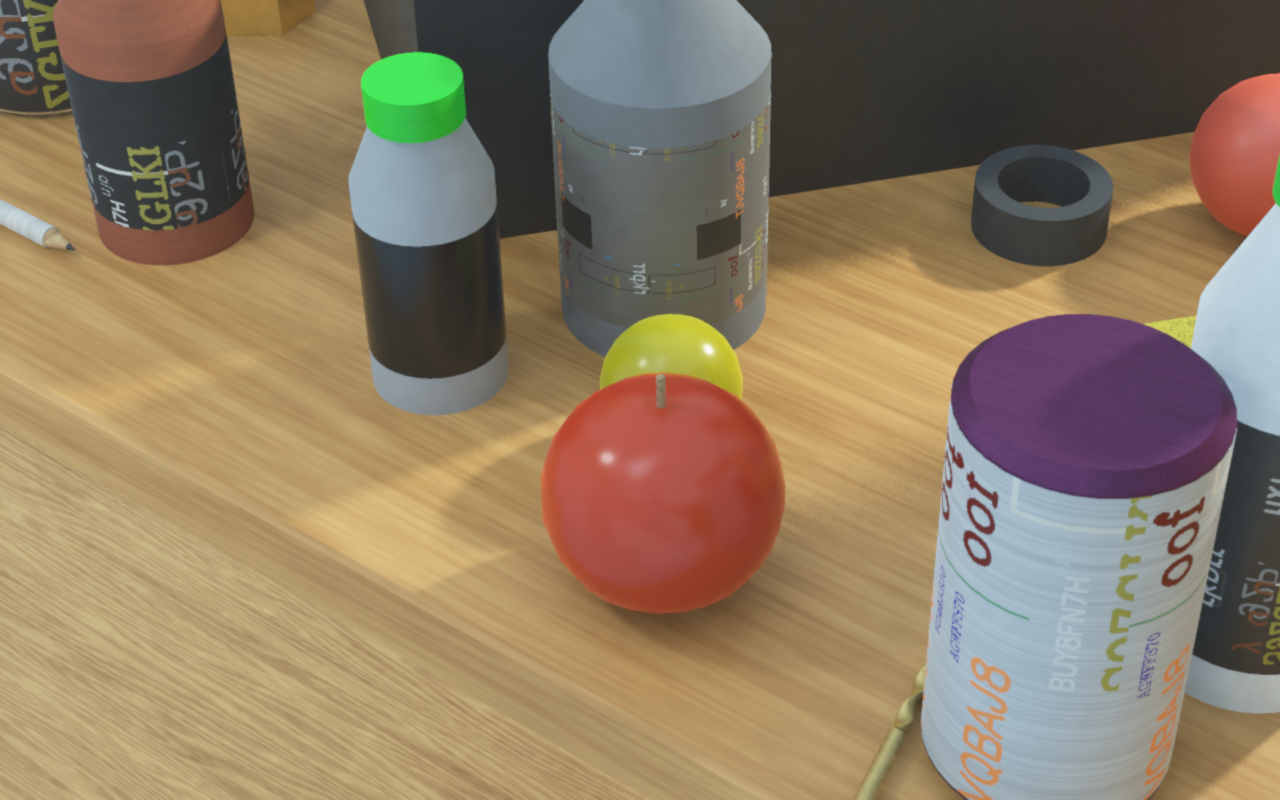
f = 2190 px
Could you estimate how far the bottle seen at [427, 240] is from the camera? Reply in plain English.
It's roughly 65.5 cm from the lens.
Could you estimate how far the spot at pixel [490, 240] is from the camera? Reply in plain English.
It's roughly 67.1 cm from the lens.
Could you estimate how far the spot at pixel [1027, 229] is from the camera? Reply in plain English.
It's roughly 74.6 cm from the lens.
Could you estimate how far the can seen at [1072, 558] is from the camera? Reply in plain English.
It's roughly 49.9 cm from the lens.
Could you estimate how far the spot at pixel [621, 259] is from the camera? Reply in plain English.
It's roughly 69.0 cm from the lens.
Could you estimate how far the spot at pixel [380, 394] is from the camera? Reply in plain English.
It's roughly 70.5 cm from the lens.
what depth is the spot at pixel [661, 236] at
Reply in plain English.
Looks like 68.1 cm.
